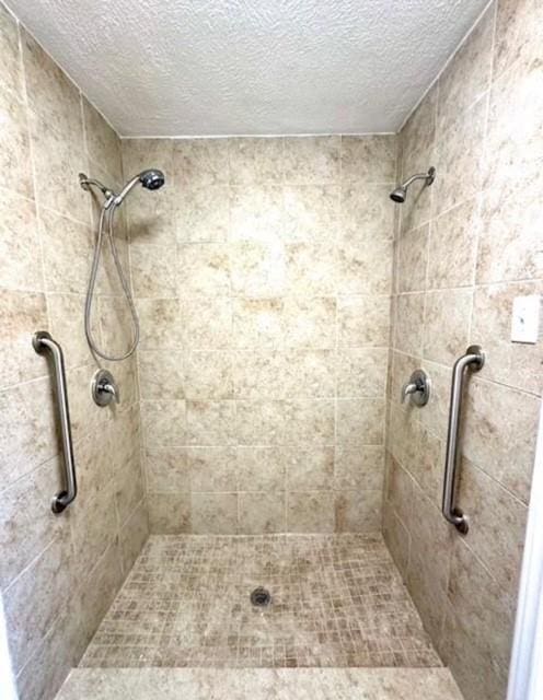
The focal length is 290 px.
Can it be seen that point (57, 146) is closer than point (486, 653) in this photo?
No

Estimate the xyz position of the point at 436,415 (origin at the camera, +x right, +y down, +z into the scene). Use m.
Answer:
(0.64, 0.25, 1.14)

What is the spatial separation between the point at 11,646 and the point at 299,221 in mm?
1863

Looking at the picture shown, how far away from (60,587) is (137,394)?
83cm

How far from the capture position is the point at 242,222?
1489mm

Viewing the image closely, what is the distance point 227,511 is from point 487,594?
1252 mm

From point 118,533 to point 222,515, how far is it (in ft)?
1.81

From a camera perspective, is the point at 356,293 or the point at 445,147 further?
the point at 356,293

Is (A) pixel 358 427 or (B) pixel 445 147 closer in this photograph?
(B) pixel 445 147

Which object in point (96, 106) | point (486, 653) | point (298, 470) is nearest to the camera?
point (486, 653)

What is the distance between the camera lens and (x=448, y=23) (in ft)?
2.89

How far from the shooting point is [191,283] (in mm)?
1532

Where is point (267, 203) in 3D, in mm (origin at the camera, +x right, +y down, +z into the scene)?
(-19, -741, 1477)

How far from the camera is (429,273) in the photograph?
117 cm

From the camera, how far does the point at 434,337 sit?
45.0 inches

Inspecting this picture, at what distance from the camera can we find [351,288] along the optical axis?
1534mm

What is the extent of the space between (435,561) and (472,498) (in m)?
0.42

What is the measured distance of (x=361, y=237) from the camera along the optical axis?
1503mm

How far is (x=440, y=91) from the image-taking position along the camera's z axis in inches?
42.3

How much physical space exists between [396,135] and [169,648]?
97.3 inches

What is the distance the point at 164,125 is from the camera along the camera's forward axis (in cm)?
135

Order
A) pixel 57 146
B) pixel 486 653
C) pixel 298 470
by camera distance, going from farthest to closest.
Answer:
pixel 298 470 > pixel 57 146 > pixel 486 653

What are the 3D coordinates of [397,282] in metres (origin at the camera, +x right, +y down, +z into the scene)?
(0.64, -0.34, 1.46)
